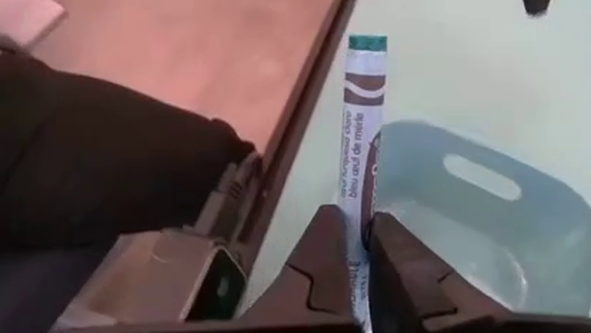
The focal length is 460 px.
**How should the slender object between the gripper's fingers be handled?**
It should be held gently around its wrapped middle so that it does not snap.

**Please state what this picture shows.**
A dark two-fingered gripper holds a slender paper-wrapped stick with a blue-green end above a pale surface, beside a translucent bluish container.

**Give the depth of point <570, 167> relative to the camera. Give it in cm. Use a full sentence.**
Point <570, 167> lies at roughly 23.5 cm from the camera.

**Tell me which of the blue-green crayon at <361, 110> and point <269, 173> sits nearer to the lens. Use a full sentence.**
Out of the blue-green crayon at <361, 110> and point <269, 173>, closest to the camera is the blue-green crayon at <361, 110>.

**Camera-to-point <263, 223> range, in cm? Use a full sentence.**
The range from the camera to point <263, 223> is 23.9 cm.

**Tell me the distance from the viewpoint to point <566, 242>. Give it in cm. Use a full sentence.**
From where the picture was taken, point <566, 242> is about 18.6 cm away.

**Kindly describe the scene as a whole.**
A dark gripper holds a paper-wrapped stick upright in the view, over a pale surface on which a translucent bluish container with a handle opening rests. To the left, beyond the dark edge of the surface, there are a pinkish-brown floor and a large dark shape. A device with a dark, glossy face is visible near the lower left.

